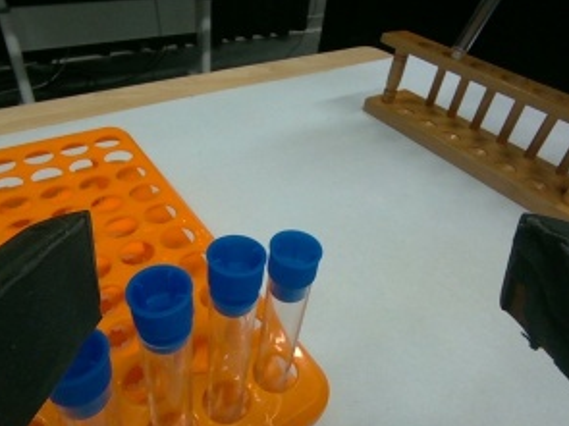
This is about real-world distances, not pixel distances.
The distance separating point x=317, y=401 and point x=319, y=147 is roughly 28.2cm.
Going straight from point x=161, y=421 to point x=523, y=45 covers 111.0cm.
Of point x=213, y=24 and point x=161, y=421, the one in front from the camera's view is point x=161, y=421.
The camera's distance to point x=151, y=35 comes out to 172.2cm.
